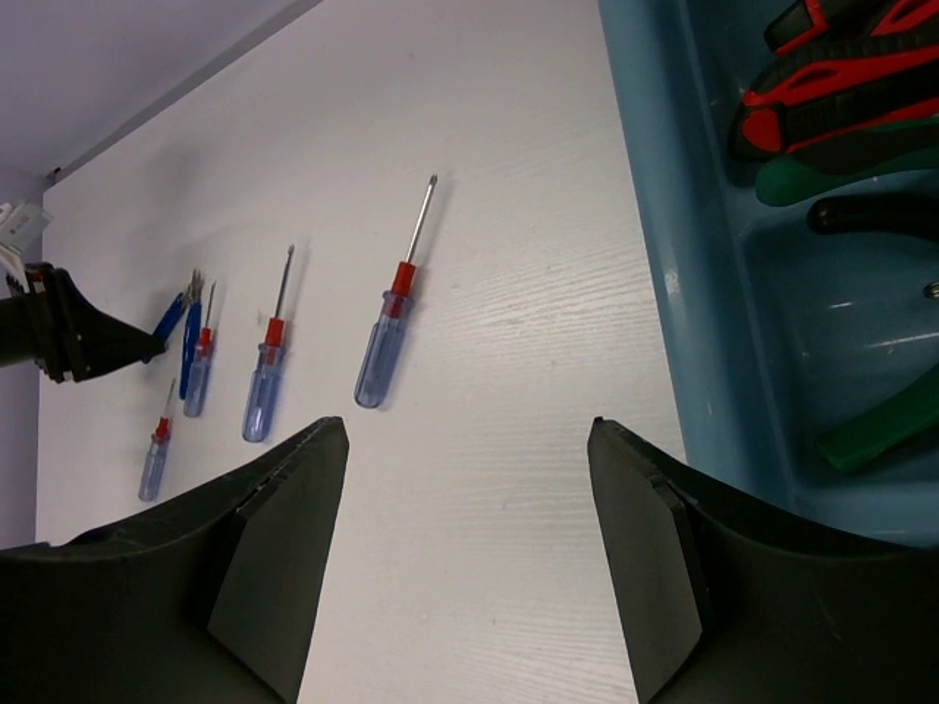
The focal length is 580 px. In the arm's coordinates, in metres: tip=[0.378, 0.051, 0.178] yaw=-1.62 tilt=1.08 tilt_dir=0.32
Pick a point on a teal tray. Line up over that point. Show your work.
Teal tray: at (688, 220)
Where the gripper would land: (664, 421)
Offset right in the image ≈ 0.037 m
Offset up in the image ≈ 0.073 m
Image right, in the arm's axes = (cos(yaw), sin(yaw)) = (cos(-1.62), sin(-1.62)) = (-0.049, -0.999)
Image up, in the arm's axes = (-sin(yaw), cos(yaw)) = (0.999, -0.049)
Move = offset right × image right + offset up × image up = 0.037 × (-0.049, -0.999) + 0.073 × (0.999, -0.049) = (0.071, -0.041) m
Target = tip + move = (0.378, 0.051) + (0.071, -0.041) = (0.449, 0.010) m
Length of the move = √(0.071² + (-0.041)²) = 0.082 m
Already lined up (within 0.02 m)? 0.082 ≥ 0.02, so no
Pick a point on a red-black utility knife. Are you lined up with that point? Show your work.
Red-black utility knife: at (837, 88)
Where the gripper would land: (664, 421)
Offset right in the image ≈ 0.085 m
Offset up in the image ≈ 0.118 m
Image right, in the arm's axes = (cos(yaw), sin(yaw)) = (cos(-1.62), sin(-1.62)) = (-0.049, -0.999)
Image up, in the arm's axes = (-sin(yaw), cos(yaw)) = (0.999, -0.049)
Move = offset right × image right + offset up × image up = 0.085 × (-0.049, -0.999) + 0.118 × (0.999, -0.049) = (0.114, -0.091) m
Target = tip + move = (0.378, 0.051) + (0.114, -0.091) = (0.492, -0.040) m
Length of the move = √(0.114² + (-0.091)²) = 0.146 m
Lined up (within 0.02 m)? 0.146 ≥ 0.02, so no
